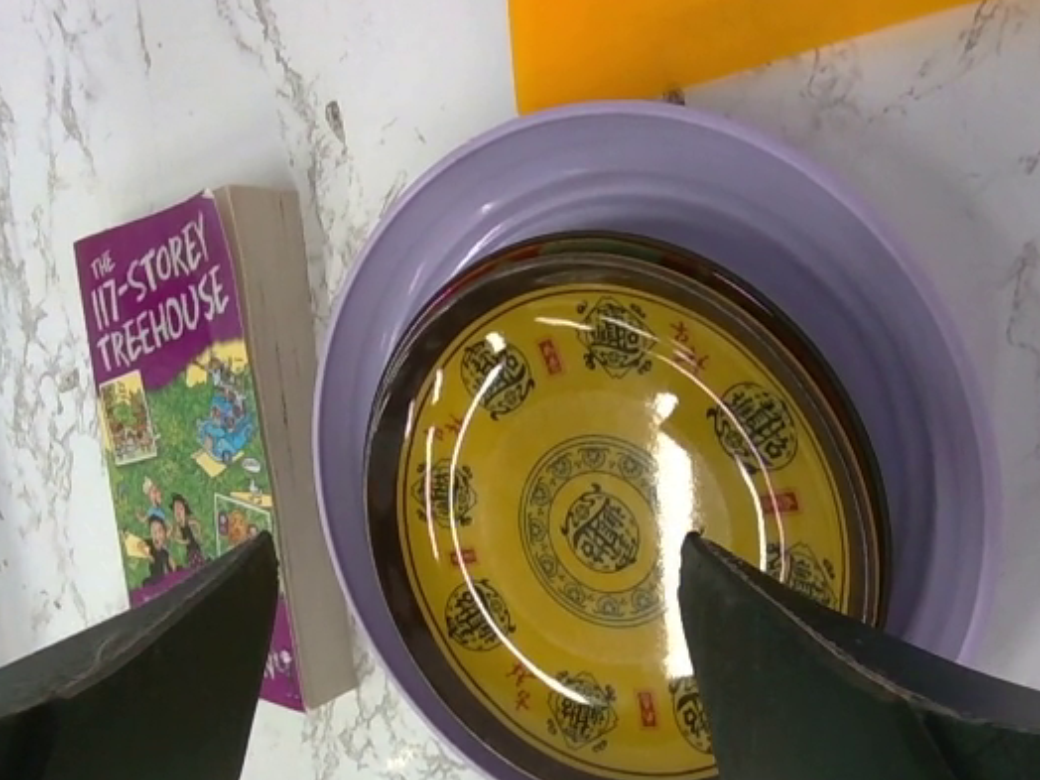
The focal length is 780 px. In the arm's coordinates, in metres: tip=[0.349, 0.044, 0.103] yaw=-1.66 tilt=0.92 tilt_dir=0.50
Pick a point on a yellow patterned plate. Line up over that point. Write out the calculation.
Yellow patterned plate: pixel (620, 511)
Going straight down, the gripper lands at: (640, 495)
Offset right in the image ≈ -0.007 m
Offset up in the image ≈ -0.005 m
Image right, in the arm's axes = (cos(yaw), sin(yaw)) = (cos(-1.66), sin(-1.66)) = (-0.089, -0.996)
Image up, in the arm's axes = (-sin(yaw), cos(yaw)) = (0.996, -0.089)
Move = offset right × image right + offset up × image up = -0.007 × (-0.089, -0.996) + (-0.005) × (0.996, -0.089) = (-0.004, 0.007) m
Goal = tip + move = (0.349, 0.044) + (-0.004, 0.007) = (0.345, 0.051) m
Length of the move = √((-0.004)² + 0.007²) = 0.008 m
Lined up already (within 0.02 m)? 0.008 < 0.02, so yes
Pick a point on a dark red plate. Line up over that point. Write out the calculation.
Dark red plate: pixel (376, 471)
Going straight down, the gripper lands at: (640, 495)
Offset right in the image ≈ -0.089 m
Offset up in the image ≈ -0.001 m
Image right, in the arm's axes = (cos(yaw), sin(yaw)) = (cos(-1.66), sin(-1.66)) = (-0.089, -0.996)
Image up, in the arm's axes = (-sin(yaw), cos(yaw)) = (0.996, -0.089)
Move = offset right × image right + offset up × image up = -0.089 × (-0.089, -0.996) + (-0.001) × (0.996, -0.089) = (0.007, 0.089) m
Goal = tip + move = (0.349, 0.044) + (0.007, 0.089) = (0.356, 0.133) m
Length of the move = √(0.007² + 0.089²) = 0.089 m
Lined up already (within 0.02 m)? 0.089 ≥ 0.02, so no
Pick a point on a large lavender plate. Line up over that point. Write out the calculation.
Large lavender plate: pixel (927, 429)
Going straight down, the gripper lands at: (640, 495)
Offset right in the image ≈ 0.066 m
Offset up in the image ≈ 0.022 m
Image right, in the arm's axes = (cos(yaw), sin(yaw)) = (cos(-1.66), sin(-1.66)) = (-0.089, -0.996)
Image up, in the arm's axes = (-sin(yaw), cos(yaw)) = (0.996, -0.089)
Move = offset right × image right + offset up × image up = 0.066 × (-0.089, -0.996) + 0.022 × (0.996, -0.089) = (0.016, -0.068) m
Goal = tip + move = (0.349, 0.044) + (0.016, -0.068) = (0.365, -0.024) m
Length of the move = √(0.016² + (-0.068)²) = 0.070 m
Lined up already (within 0.02 m)? 0.070 ≥ 0.02, so no
